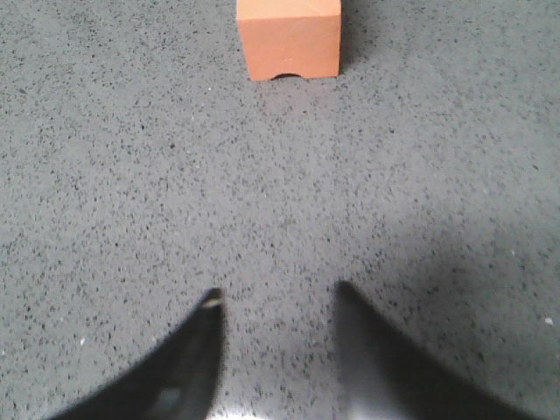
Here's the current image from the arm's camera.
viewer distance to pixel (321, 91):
0.30 m
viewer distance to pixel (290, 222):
0.27 m
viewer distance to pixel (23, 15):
0.35 m
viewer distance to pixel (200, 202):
0.28 m
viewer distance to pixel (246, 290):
0.25 m
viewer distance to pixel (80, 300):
0.26 m
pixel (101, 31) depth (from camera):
0.34 m
